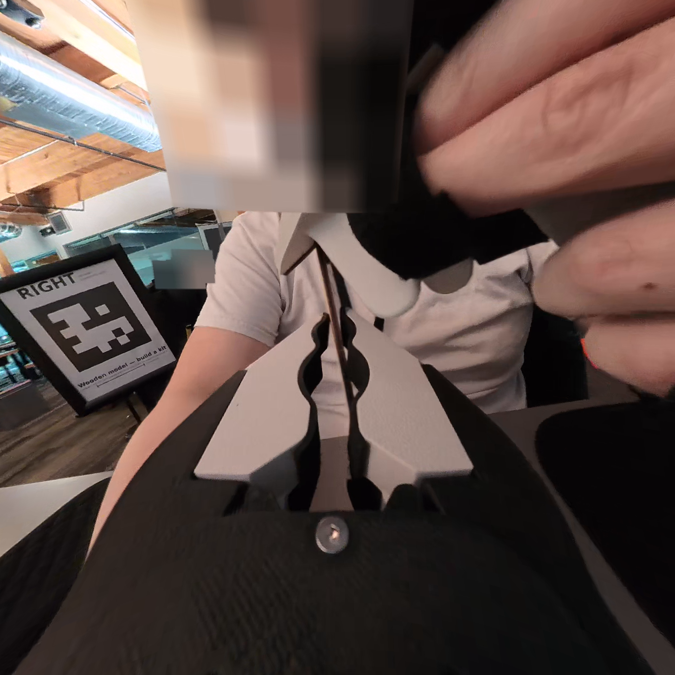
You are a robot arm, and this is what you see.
The surface at x=450, y=144 and the surface at x=78, y=622: distance, in inches? Roughly is fine.
4

Range to the surface at x=21, y=551, in inches? Roughly is fine.
10

Distance, the surface at x=546, y=237 to the surface at x=21, y=551, in inches? Roughly is fine.
18

Please tell me the depth of the surface at x=450, y=144 as seen from the camera. Answer in inches. Roughly is fine.
2

From the camera, how far is the surface at x=242, y=437, in inches? Roughly is fine.
3

Depth to the surface at x=546, y=237, please. Answer in inches. Roughly is fine.
3

How far does the camera sit from the surface at x=242, y=271, in inches? Roughly is fine.
13

What's the spatial distance between the surface at x=242, y=271 and the surface at x=434, y=195, in inches? Roughly is fine.
12

